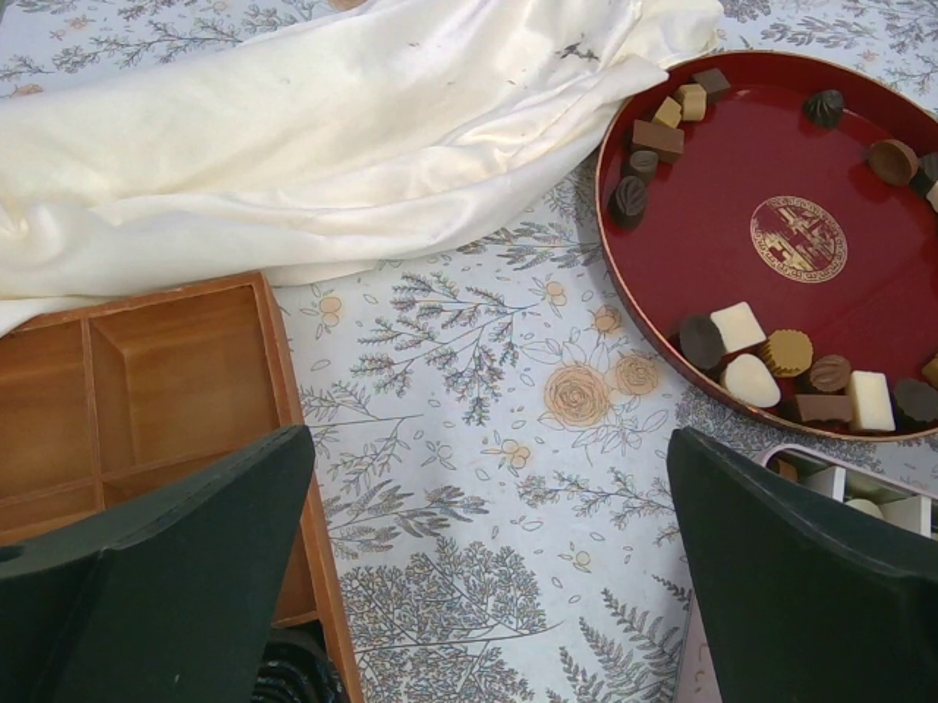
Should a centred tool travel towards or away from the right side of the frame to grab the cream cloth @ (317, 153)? away from
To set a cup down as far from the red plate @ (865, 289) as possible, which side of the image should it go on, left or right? left
